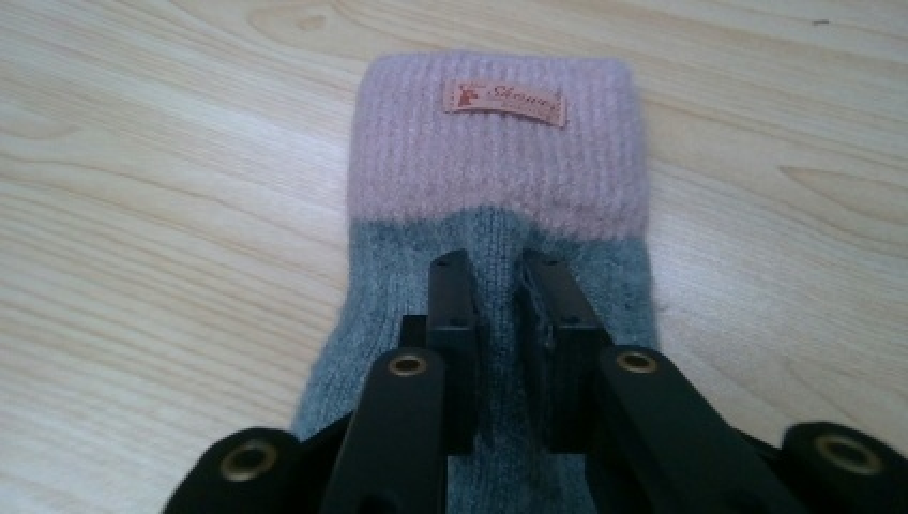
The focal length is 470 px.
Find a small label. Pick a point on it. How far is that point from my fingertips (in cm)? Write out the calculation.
Where the fingertips would meet: at (490, 283), depth: about 11.2 cm
Small label: at (472, 95), depth: about 12.3 cm
Forward = object depth - fingertip depth = 12.3 - 11.2 = 1.1 cm
Right of the fingertips: about -0.4 cm
Down from the fingertips: about -4.9 cm
Total distance = sqrt(forward^2 + right^2 + down^2) = sqrt(1.1^2 + (-0.4)^2 + (-4.9)^2) = 5.0 cm
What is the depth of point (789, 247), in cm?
12.9
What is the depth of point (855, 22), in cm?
15.3
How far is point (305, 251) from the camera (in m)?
0.134
